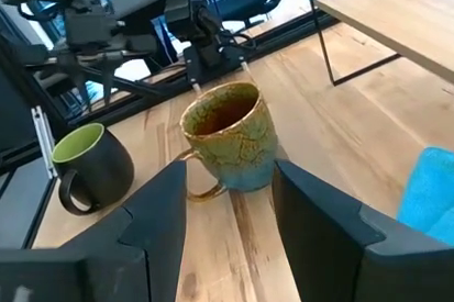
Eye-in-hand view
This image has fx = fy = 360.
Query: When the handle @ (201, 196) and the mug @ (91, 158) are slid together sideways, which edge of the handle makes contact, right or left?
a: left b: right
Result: a
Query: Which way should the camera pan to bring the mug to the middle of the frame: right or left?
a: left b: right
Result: a
